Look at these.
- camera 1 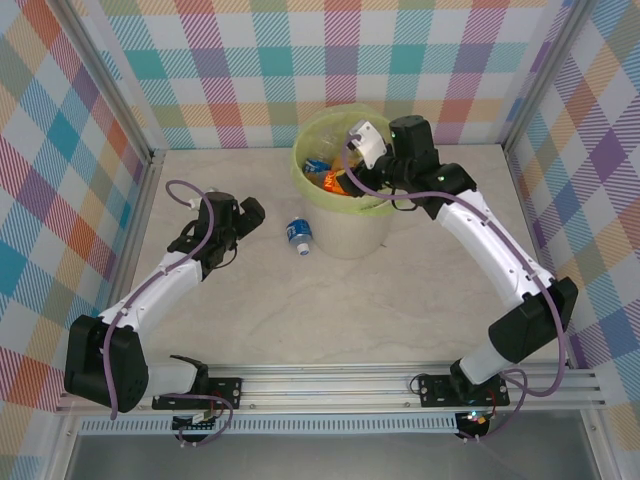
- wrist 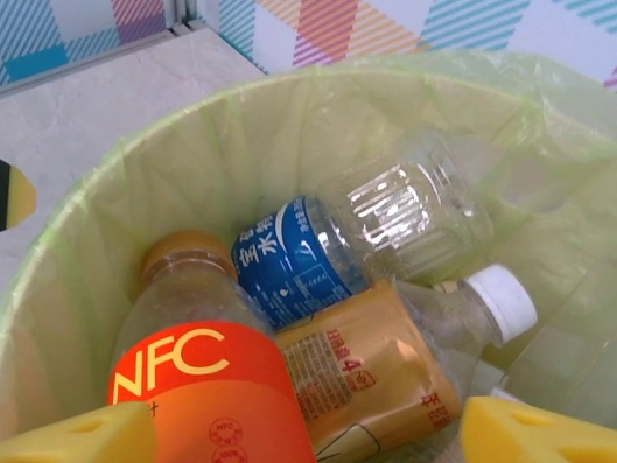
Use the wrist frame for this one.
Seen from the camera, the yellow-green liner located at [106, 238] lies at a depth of 16 centimetres.
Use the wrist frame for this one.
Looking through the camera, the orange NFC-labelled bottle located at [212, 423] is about 11 centimetres away.
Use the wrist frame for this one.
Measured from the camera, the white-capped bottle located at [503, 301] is 18 centimetres away.
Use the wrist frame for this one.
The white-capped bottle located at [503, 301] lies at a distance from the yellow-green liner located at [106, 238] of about 15 centimetres.
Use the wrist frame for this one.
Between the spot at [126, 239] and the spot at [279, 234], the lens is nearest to the spot at [126, 239].
